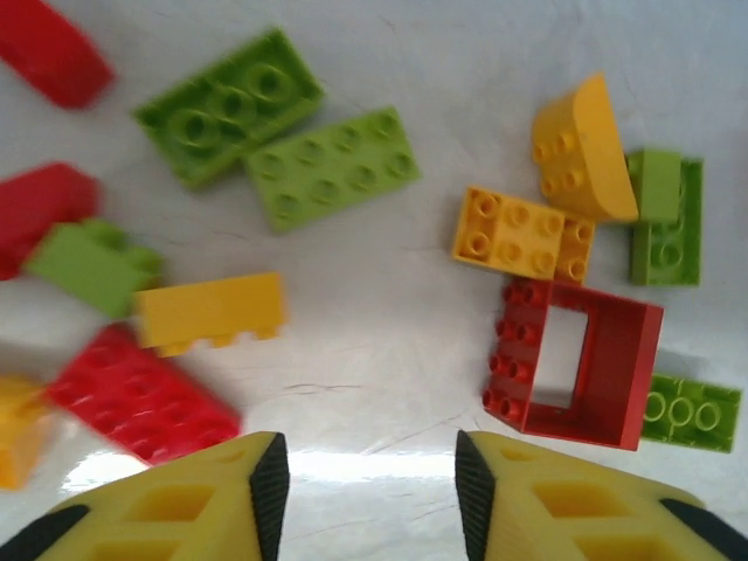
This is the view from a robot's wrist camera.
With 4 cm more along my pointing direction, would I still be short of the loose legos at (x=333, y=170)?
Yes
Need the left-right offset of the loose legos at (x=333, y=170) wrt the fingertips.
To line the gripper up with the loose legos at (x=333, y=170), it needs to move 0.014 m to the left.
